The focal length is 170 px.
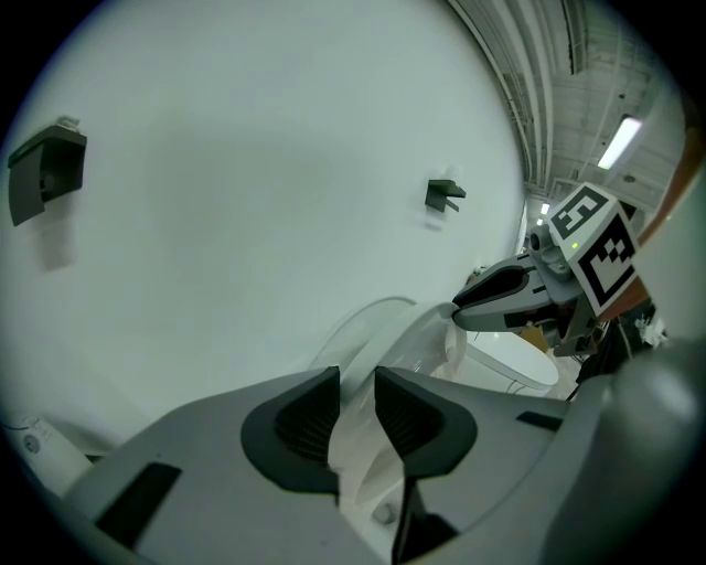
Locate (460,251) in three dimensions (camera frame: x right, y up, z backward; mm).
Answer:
(636, 203, -914)

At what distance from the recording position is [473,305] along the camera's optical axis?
15.7cm

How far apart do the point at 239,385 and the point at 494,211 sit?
75.96 inches

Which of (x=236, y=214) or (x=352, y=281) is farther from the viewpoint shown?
(x=352, y=281)

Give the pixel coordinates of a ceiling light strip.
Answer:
(620, 142)

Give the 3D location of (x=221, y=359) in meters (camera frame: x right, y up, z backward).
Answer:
(-0.346, -0.193, -0.338)

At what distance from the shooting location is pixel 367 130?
0.345 metres

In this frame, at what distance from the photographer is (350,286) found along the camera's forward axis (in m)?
0.516

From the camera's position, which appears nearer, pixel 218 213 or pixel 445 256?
pixel 218 213

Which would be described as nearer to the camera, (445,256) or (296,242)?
(296,242)

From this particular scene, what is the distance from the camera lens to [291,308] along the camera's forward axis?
422 mm

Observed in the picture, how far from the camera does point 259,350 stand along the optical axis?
0.402 m

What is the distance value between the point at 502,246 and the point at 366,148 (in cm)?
220.2

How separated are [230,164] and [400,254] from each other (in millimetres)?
559

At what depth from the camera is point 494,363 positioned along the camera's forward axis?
566 mm

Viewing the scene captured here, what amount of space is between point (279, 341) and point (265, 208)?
345 millimetres

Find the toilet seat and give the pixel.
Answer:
(359,441)

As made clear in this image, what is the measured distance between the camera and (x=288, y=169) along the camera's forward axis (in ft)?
0.957

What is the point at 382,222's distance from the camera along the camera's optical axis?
0.497 m
